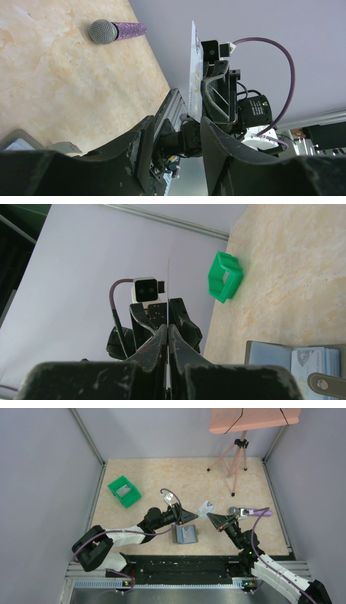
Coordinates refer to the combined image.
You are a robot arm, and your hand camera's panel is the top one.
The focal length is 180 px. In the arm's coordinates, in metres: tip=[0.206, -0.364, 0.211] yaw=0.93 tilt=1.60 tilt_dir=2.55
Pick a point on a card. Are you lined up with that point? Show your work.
Card: at (195, 73)
Spot straight below the gripper: (36, 165)
Error right in the image ≈ -0.007 m, ignoring height (the point only appears right of the landing spot because of the viewpoint)
Error up in the image ≈ 0.040 m
Image right, in the arm's axes = (cos(yaw), sin(yaw)) = (cos(0.93), sin(0.93)) = (0.598, 0.802)
Image up, in the arm's axes = (-sin(yaw), cos(yaw)) = (-0.802, 0.598)
Move = error right × image right + error up × image up = -0.007 × (0.598, 0.802) + 0.040 × (-0.802, 0.598) = (-0.036, 0.018) m
New position = tip + move = (0.206, -0.364) + (-0.036, 0.018) = (0.170, -0.346) m
Length of the move = √((-0.036)² + 0.018²) = 0.040 m
Lined up (within 0.02 m)? 0.040 ≥ 0.02, so no
